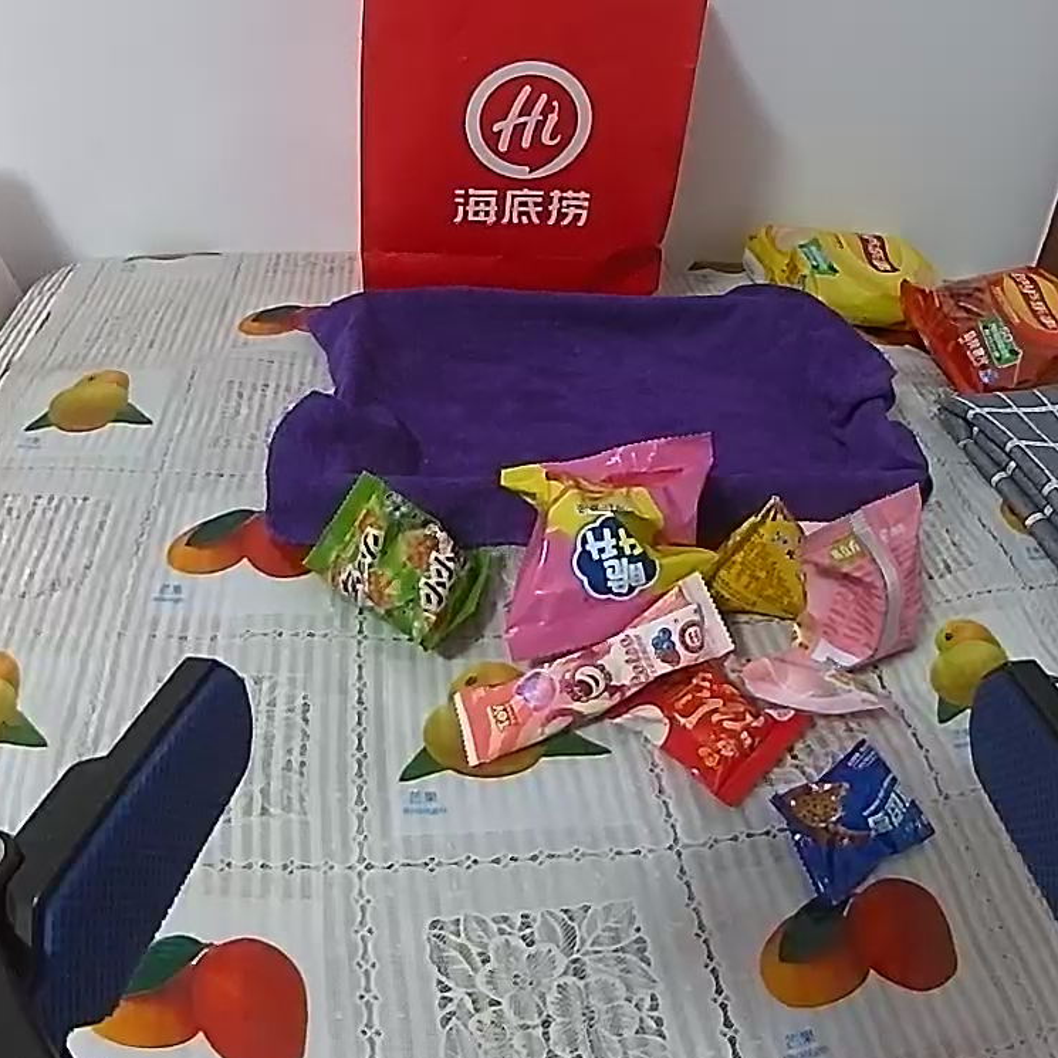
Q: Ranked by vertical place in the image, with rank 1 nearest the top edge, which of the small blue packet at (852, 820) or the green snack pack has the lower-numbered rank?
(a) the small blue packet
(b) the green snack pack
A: b
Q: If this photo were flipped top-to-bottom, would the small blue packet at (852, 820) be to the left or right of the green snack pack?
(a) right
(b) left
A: a
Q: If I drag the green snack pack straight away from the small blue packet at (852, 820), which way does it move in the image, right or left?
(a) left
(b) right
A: a
